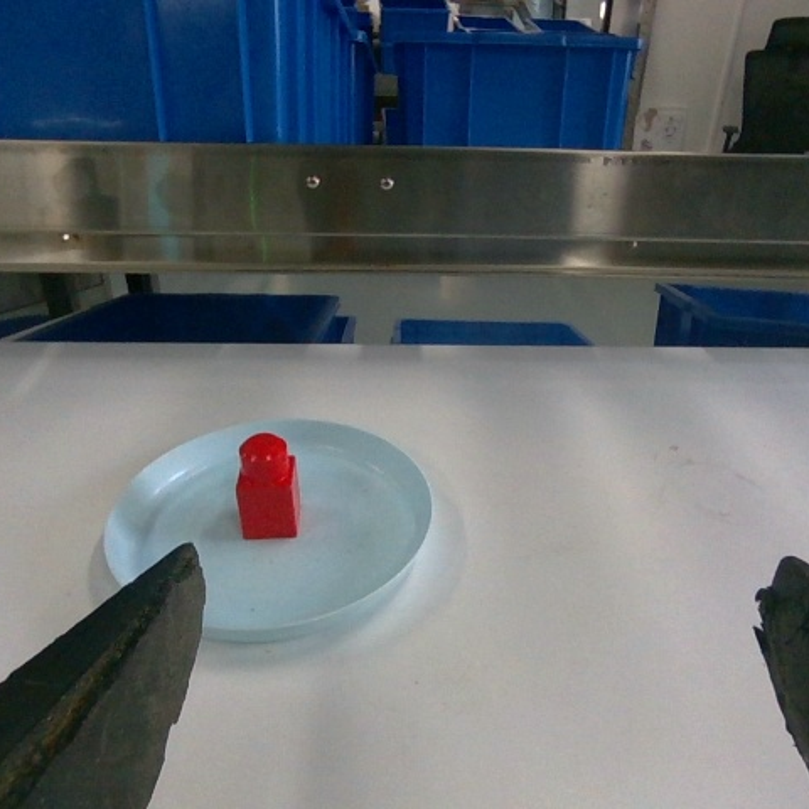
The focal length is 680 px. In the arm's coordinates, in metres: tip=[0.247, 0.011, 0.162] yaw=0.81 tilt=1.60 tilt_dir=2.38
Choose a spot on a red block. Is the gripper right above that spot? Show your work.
Red block: at (268, 489)
Going straight down, the gripper lands: below the image
Offset right in the image: about -0.096 m
Offset up in the image: about 0.225 m
Image right, in the arm's axes = (cos(yaw), sin(yaw)) = (cos(0.81), sin(0.81)) = (0.689, 0.724)
Image up, in the arm's axes = (-sin(yaw), cos(yaw)) = (-0.724, 0.689)
Move = offset right * image right + offset up * image up = -0.096 * (0.689, 0.724) + 0.225 * (-0.724, 0.689) = (-0.229, 0.086) m
Goal = tip + move = (0.247, 0.011) + (-0.229, 0.086) = (0.018, 0.097) m
Distance to move = sqrt((-0.229)^2 + 0.086^2) = 0.245 m
Lined up (within 0.02 m)? 0.245 >= 0.02, so no
